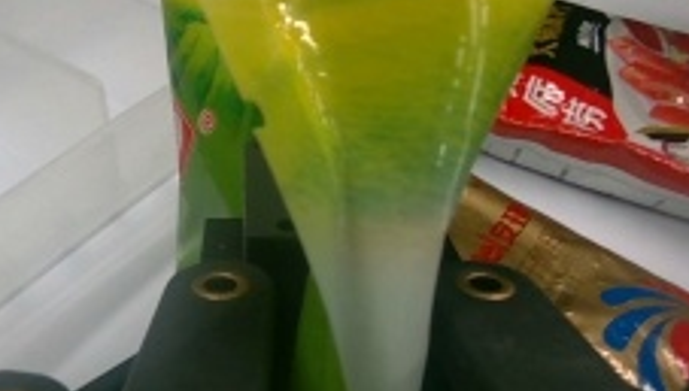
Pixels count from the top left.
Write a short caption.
Gripper at a yellow-green package
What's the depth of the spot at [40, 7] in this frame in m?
0.288
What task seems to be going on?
A gripper seems to be picking up or holding a shiny yellow-green package.
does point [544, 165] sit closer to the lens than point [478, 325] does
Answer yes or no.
no
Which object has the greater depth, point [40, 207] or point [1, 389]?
point [40, 207]
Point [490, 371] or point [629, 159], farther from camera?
point [629, 159]
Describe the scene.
Two dark gripper fingers with brass-colored rings reach in from the bottom, with a shiny package that fades from yellow-green to whitish between them. Another green package is behind it on the left, and a red and black package and a gold one with a blue and red design are on the right. The surroundings are white, with a translucent plastic edge on the left.
